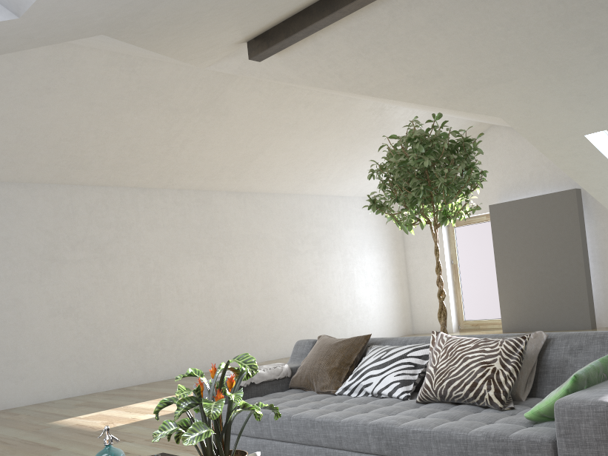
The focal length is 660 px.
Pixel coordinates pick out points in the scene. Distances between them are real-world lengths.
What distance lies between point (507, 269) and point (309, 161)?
389 centimetres

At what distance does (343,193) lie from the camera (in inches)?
481

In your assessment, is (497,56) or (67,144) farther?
(67,144)

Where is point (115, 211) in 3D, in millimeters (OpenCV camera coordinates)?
(-2605, -220, 9304)

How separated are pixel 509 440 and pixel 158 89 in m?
6.46

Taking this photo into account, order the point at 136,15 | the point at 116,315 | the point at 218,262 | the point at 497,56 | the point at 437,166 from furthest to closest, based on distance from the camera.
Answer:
the point at 218,262, the point at 116,315, the point at 497,56, the point at 136,15, the point at 437,166

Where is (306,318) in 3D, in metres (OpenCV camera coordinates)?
(0.04, 1.57, 11.28)

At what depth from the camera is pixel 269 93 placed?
8.60m

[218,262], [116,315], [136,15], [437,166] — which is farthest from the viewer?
[218,262]

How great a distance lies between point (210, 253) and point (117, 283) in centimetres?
159

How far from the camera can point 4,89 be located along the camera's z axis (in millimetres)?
7005

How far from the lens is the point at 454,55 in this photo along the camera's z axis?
659 centimetres

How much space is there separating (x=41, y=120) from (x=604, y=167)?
21.9ft

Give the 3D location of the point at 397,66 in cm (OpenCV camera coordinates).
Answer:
(98, -168, 696)

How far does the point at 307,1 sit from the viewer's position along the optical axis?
5.99m

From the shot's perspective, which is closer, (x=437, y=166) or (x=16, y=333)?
(x=437, y=166)

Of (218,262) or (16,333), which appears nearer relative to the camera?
(16,333)

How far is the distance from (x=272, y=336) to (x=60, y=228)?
375 cm

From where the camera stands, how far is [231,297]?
1034 cm

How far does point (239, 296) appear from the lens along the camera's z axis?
34.3 feet

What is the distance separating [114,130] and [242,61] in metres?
1.92

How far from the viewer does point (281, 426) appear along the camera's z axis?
10.7 ft

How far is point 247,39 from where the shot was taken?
685 cm
